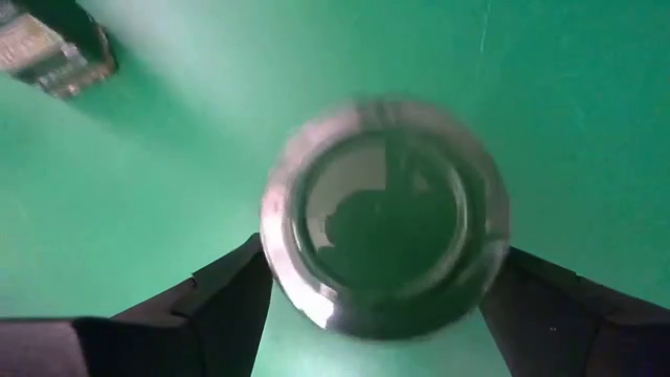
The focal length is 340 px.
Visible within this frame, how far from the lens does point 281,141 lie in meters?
0.19

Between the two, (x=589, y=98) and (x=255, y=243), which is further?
(x=589, y=98)

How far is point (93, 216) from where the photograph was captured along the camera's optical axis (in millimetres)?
197

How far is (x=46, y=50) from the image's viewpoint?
174mm

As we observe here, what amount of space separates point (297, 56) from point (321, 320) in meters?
0.16

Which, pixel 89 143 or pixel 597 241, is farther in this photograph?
pixel 89 143

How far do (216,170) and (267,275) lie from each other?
11.3cm

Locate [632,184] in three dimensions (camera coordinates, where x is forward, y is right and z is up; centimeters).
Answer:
(16.2, 14.2, 0.4)

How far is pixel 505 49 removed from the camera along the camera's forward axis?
18.1 cm

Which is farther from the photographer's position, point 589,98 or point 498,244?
point 589,98

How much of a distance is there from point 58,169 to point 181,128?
0.08 metres

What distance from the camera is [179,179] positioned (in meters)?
0.19

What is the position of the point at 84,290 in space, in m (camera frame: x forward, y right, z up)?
(0.186, -0.141, -0.054)

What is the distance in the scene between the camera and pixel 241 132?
0.631 ft

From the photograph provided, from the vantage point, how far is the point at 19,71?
0.18 m

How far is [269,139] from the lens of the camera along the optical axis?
0.19 metres

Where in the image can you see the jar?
(386, 214)

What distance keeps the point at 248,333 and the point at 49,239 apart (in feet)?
0.61
